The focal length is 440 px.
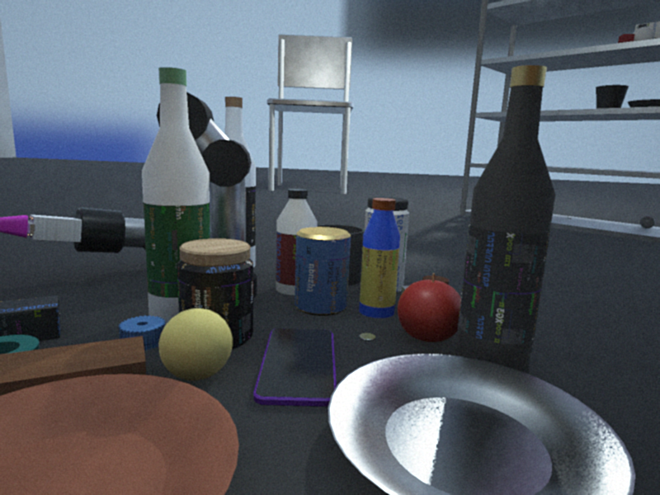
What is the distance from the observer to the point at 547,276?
838mm

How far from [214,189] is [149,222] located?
0.382 feet

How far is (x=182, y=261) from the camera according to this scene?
1.526 ft

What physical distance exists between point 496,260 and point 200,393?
11.42 inches

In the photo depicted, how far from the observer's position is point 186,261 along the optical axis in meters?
0.458

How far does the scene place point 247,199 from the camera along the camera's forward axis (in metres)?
0.776

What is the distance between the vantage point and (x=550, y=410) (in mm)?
366

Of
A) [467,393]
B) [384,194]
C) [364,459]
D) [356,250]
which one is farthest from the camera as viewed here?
[384,194]

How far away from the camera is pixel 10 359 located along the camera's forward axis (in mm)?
382

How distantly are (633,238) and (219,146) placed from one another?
125.9 centimetres

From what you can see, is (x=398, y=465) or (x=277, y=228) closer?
(x=398, y=465)

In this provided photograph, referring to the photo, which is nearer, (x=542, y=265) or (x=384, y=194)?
(x=542, y=265)

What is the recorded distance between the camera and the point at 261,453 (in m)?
0.322

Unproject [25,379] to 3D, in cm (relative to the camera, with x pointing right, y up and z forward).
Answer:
(-24.4, -10.5, 35.2)

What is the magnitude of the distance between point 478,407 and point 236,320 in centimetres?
25.5

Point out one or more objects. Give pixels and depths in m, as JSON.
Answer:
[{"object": "can", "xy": [322, 271], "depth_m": 0.575}, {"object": "phone", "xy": [297, 369], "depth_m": 0.430}, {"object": "plate", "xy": [473, 431], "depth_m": 0.351}, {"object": "bottle", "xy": [508, 236], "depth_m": 0.411}]

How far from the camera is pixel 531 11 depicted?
150.7cm

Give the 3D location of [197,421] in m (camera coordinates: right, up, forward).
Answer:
(-0.099, -0.130, 0.329)
